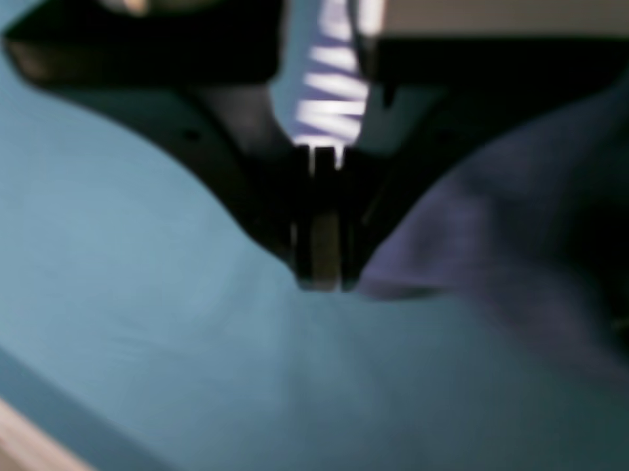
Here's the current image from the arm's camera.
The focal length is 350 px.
(1) In the actual world, the spot at pixel (346, 405) is how far from the spot at pixel (417, 229)? Roughly is fine.
Solution: About 157 mm
(2) is the camera less than 710 mm away from the spot at pixel (214, 333)
Return a boolean.
Solution: True
(3) From where this photo was taken, how far away is the spot at pixel (562, 290)? Roughly is fine.
Solution: About 206 mm
(4) How far away from the viewer does the spot at pixel (519, 254) sit? Roughly is fine.
Solution: About 206 mm
(5) Distance of the spot at pixel (578, 386) from the lens? Roughly is fine.
Solution: About 217 mm
(6) How far away from the viewer does the spot at pixel (397, 377) sit? Roughly is fine.
Solution: About 259 mm
